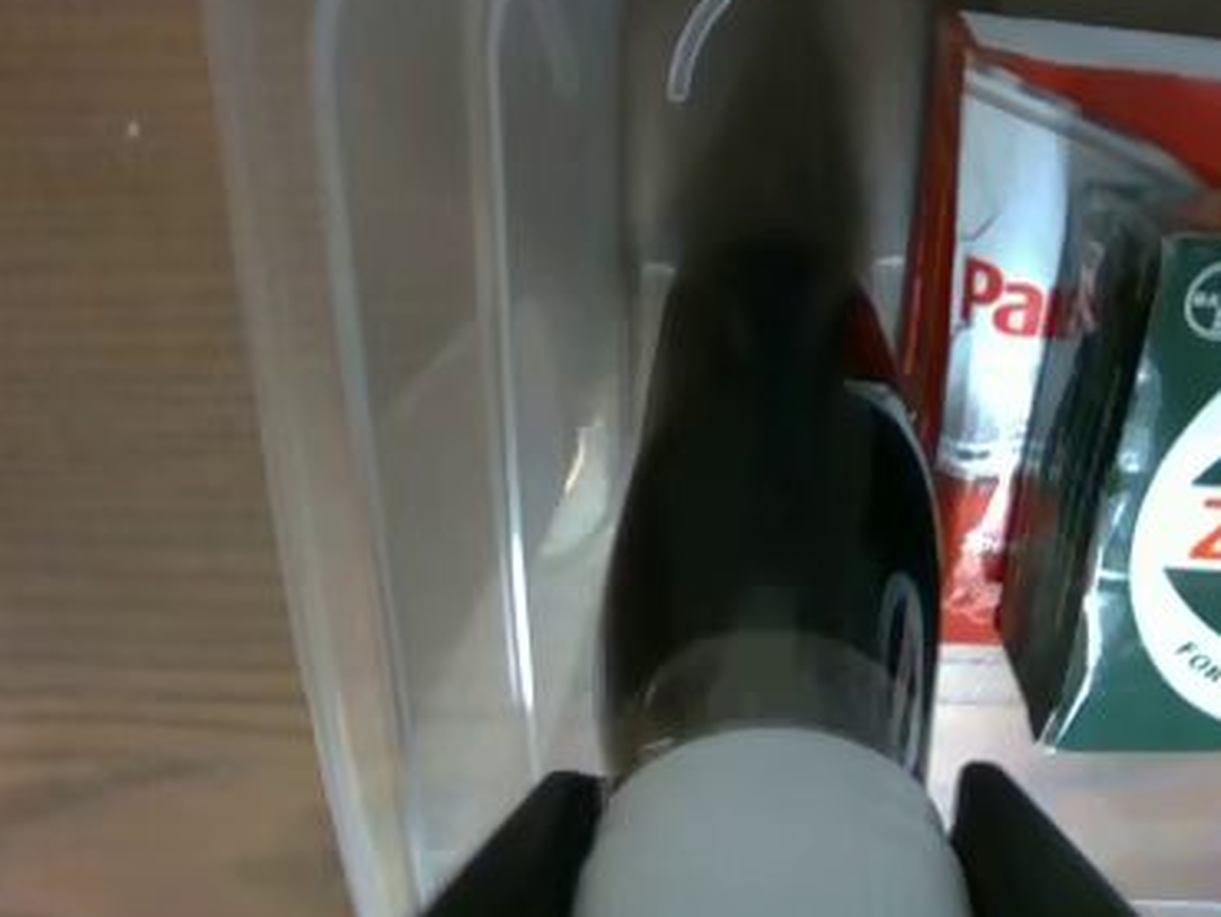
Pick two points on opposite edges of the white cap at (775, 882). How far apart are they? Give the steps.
Real size ≈ 2.8 cm
Endpoints: (580, 882), (961, 882)
Size in the image = 961 - 580 = 381 px
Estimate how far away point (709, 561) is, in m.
0.102
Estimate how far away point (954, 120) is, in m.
0.127
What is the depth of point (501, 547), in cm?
19.7
